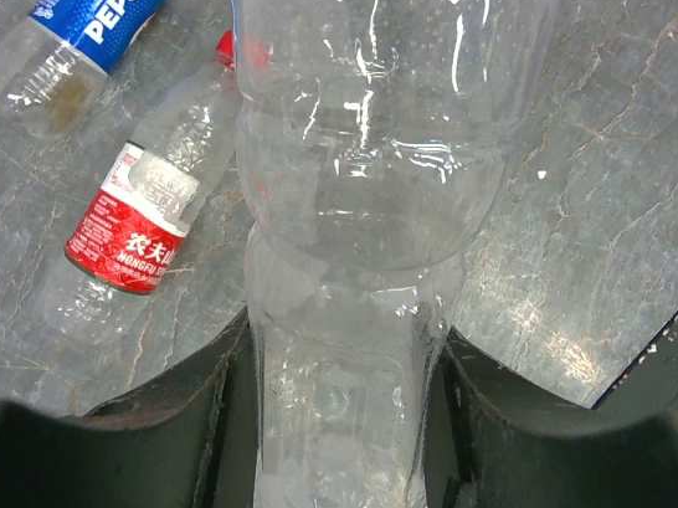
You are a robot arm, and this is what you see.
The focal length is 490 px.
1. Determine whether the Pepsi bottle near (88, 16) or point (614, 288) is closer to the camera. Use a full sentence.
In the depth comparison of the Pepsi bottle near (88, 16) and point (614, 288), the closer one is the Pepsi bottle near (88, 16).
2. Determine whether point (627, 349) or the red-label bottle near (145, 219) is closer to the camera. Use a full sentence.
In the depth comparison of point (627, 349) and the red-label bottle near (145, 219), the closer one is the red-label bottle near (145, 219).
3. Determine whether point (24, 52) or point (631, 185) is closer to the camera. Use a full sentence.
In the depth comparison of point (24, 52) and point (631, 185), the closer one is point (24, 52).
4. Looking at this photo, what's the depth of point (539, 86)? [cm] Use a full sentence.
Looking through the camera, point (539, 86) is about 37.6 cm away.
